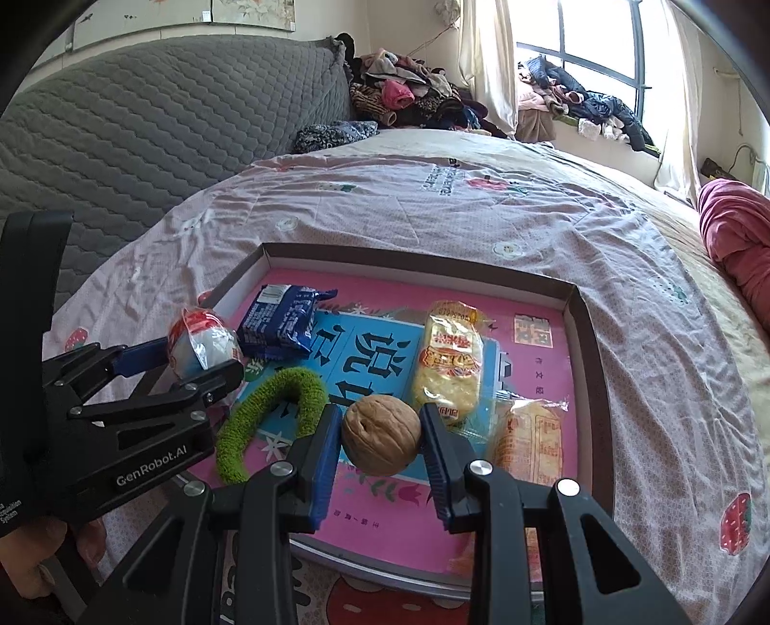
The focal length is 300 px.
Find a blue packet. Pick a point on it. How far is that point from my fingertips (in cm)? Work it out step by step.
Where the fingertips would meet: at (384, 417), depth ~ 12.9 cm
Blue packet: at (284, 325), depth ~ 20.2 cm
Forward = object depth - fingertip depth = 20.2 - 12.9 = 7.3 cm
Right of the fingertips ~ -7.0 cm
Down from the fingertips ~ -4.4 cm
Straight-line distance = sqrt(forward**2 + right**2 + down**2) = sqrt(7.3**2 + (-7.0)**2 + (-4.4)**2) = 11.0 cm
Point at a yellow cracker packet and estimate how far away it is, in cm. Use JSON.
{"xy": [450, 366], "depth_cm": 16.6}
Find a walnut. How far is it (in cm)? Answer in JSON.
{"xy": [381, 435], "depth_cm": 10.3}
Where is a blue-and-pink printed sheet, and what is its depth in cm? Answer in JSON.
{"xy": [366, 346], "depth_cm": 21.3}
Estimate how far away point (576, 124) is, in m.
1.502
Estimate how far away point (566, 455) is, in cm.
14.2
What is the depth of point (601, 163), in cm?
162.0
